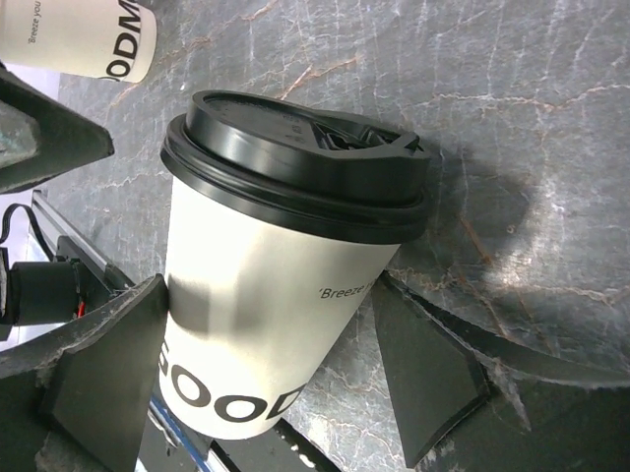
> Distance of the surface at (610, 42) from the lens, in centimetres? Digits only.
12.5
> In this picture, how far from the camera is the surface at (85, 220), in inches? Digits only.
17.5
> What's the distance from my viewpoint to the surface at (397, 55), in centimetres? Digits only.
17.3
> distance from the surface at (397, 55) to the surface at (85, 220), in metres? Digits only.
0.399
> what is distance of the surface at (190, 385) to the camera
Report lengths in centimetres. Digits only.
14.9
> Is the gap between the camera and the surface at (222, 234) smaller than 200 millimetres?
Yes.
